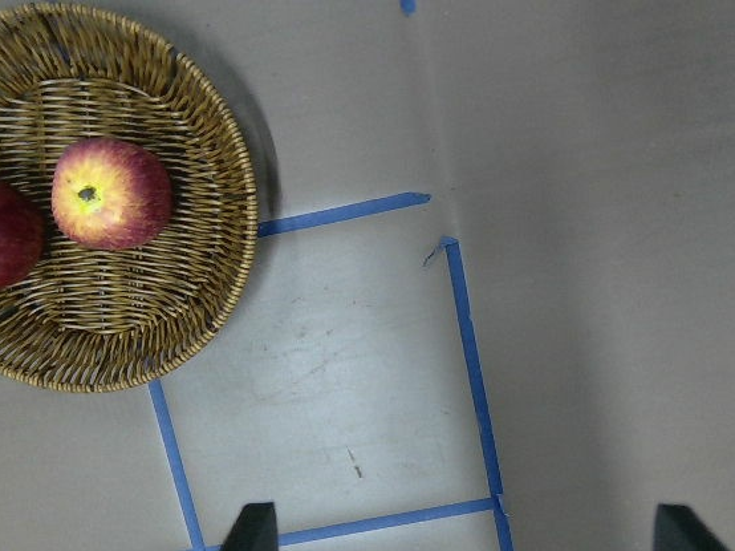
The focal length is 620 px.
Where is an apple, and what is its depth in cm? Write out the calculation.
Pixel: (110, 198)
Edge pixels: (112, 138), (112, 248)
Size in pixels = 248 − 138 = 110 px
True size ≈ 6.6 cm
Distance from the camera = focal length × true size / size in pixels = 620 × 6.6 / 110 = 37.2 cm
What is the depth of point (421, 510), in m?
0.465
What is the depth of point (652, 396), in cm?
44.8
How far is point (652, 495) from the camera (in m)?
0.460
